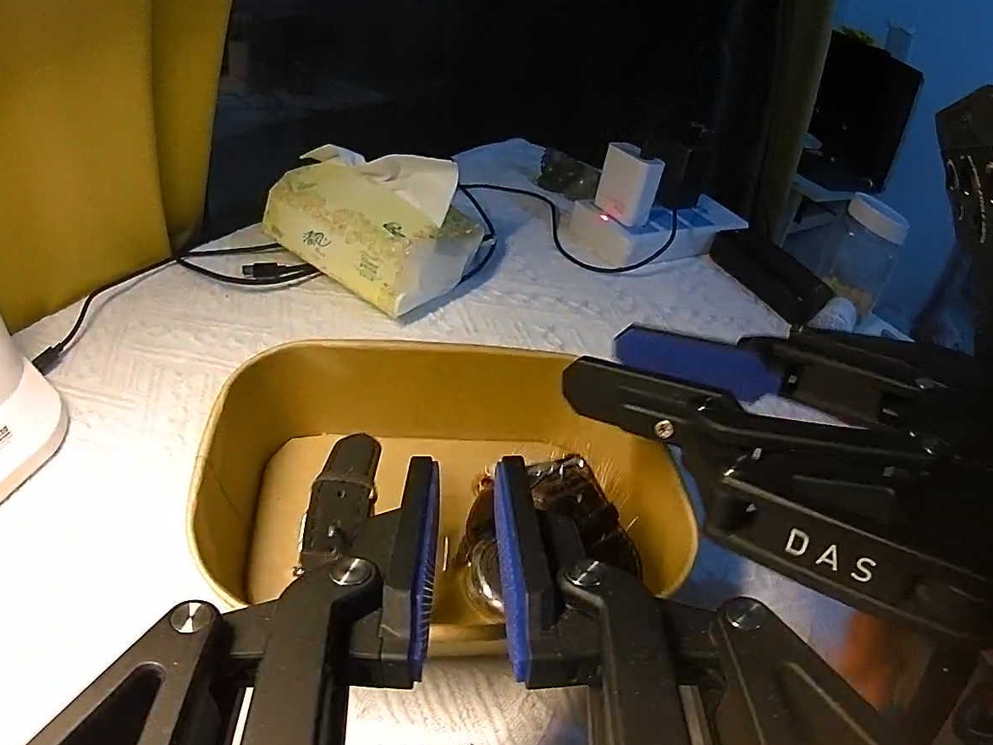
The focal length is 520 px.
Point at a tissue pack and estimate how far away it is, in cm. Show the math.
Position in the image: (351, 222)
Edge pixels: (336, 280), (413, 160)
Size in pixels = sqrt((413 - 336)^2 + (280 - 160)^2) = 143 px
Real size ≈ 8.5 cm
Distance from the camera = focal length * real size / size in pixels = 520 * 8.5 / 143 = 30.9 cm
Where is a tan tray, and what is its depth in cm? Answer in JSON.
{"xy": [460, 405], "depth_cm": 22.5}
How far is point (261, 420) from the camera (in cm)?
19.8
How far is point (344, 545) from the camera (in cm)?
12.0
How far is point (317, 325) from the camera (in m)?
0.30
